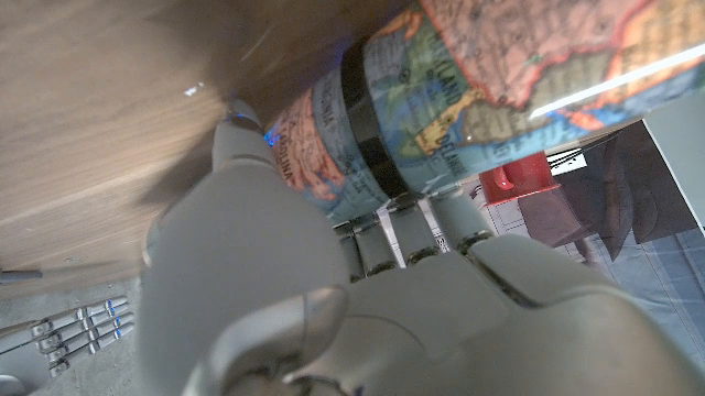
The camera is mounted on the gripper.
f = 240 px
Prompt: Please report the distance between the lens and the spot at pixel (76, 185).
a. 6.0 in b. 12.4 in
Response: a

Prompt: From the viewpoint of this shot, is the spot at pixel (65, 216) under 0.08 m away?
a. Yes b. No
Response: b

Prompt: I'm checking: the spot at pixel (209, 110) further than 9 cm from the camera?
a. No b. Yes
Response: b

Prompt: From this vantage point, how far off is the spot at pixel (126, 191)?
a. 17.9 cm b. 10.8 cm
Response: a

